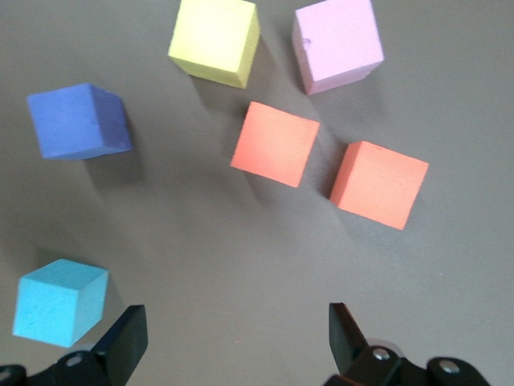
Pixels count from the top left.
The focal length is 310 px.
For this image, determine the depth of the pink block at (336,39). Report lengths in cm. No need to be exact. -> 26 cm
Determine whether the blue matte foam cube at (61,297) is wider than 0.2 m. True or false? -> False
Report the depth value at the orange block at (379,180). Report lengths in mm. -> 269 mm
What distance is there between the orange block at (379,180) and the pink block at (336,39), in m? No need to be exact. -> 0.12 m
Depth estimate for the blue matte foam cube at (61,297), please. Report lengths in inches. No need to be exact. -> 12 in
